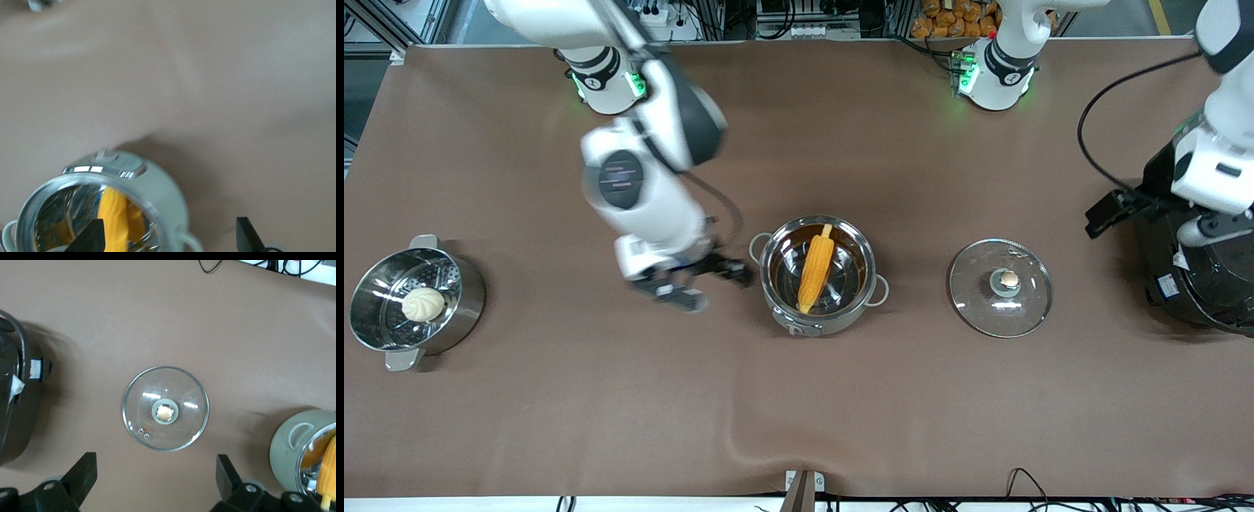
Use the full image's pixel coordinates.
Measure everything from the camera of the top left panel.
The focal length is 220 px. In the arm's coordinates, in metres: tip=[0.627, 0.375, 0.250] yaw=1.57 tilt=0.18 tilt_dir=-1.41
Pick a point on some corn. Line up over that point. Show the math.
Corn: pixel (113, 237)
Spot straight below the gripper: (203, 153)
Gap right in the image ~ -0.109 m
Gap up in the image ~ -0.089 m
Image right, in the arm's axes = (cos(yaw), sin(yaw)) = (cos(1.57), sin(1.57)) = (0.001, 1.000)
Image up, in the arm's axes = (-sin(yaw), cos(yaw)) = (-1.000, 0.001)
Move = gap right * image right + gap up * image up = -0.109 * (0.001, 1.000) + (-0.089) * (-1.000, 0.001) = (0.089, -0.109) m
Target = tip + move = (0.627, 0.375) + (0.089, -0.109) = (0.716, 0.266) m
Length of the move = sqrt(0.089**2 + (-0.109)**2) = 0.141 m
Lined up before the move (within 0.02 m)? 0.141 >= 0.02, so no
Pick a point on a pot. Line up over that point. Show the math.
Pot: pixel (161, 191)
Spot straight below the gripper: (203, 153)
Gap right in the image ~ -0.055 m
Gap up in the image ~ -0.042 m
Image right, in the arm's axes = (cos(yaw), sin(yaw)) = (cos(1.57), sin(1.57)) = (0.001, 1.000)
Image up, in the arm's axes = (-sin(yaw), cos(yaw)) = (-1.000, 0.001)
Move = gap right * image right + gap up * image up = -0.055 * (0.001, 1.000) + (-0.042) * (-1.000, 0.001) = (0.042, -0.055) m
Target = tip + move = (0.627, 0.375) + (0.042, -0.055) = (0.669, 0.320) m
Length of the move = sqrt(0.042**2 + (-0.055)**2) = 0.069 m
Lined up before the move (within 0.02 m)? 0.069 >= 0.02, so no
